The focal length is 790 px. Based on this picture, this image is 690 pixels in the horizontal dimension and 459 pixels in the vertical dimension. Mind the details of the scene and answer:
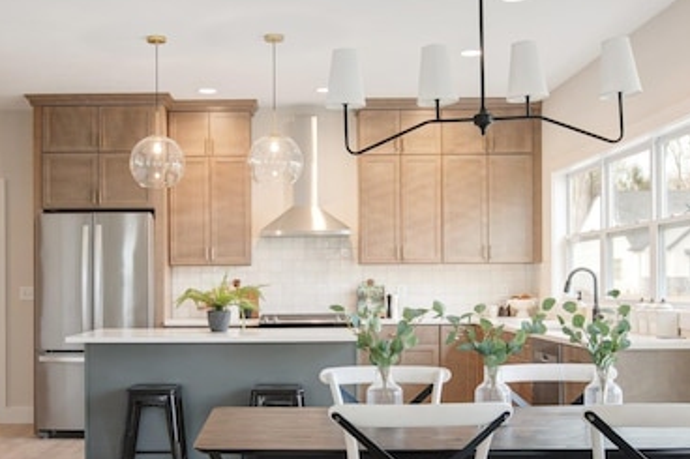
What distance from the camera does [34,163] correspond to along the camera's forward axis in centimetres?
635

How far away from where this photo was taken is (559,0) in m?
4.57

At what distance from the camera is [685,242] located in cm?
478

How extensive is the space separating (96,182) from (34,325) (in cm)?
126

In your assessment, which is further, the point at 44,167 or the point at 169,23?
the point at 44,167

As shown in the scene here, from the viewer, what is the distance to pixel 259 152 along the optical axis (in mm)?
5044

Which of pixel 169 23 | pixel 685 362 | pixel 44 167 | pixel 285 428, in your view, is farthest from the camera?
pixel 44 167

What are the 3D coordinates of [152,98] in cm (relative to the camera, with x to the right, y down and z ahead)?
(-156, -106, 642)

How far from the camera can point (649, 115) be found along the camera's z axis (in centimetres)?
485

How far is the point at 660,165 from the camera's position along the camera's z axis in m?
5.06

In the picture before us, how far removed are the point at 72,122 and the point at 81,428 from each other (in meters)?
2.46

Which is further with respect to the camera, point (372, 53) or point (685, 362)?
point (372, 53)

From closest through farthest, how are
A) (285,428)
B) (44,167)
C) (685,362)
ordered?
1. (285,428)
2. (685,362)
3. (44,167)

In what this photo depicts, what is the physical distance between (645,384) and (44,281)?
174 inches

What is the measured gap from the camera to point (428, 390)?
3.18m

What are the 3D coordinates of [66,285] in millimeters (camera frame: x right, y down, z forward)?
(-2200, 440, 6112)

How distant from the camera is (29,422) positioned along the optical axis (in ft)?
21.7

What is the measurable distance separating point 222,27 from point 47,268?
8.41 feet

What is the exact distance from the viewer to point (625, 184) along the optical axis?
5603 millimetres

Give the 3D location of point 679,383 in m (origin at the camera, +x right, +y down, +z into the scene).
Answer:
(1.66, 0.77, 4.05)

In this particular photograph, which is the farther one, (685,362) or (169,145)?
(169,145)

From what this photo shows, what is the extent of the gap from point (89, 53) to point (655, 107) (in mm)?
3533

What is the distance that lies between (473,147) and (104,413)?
381cm
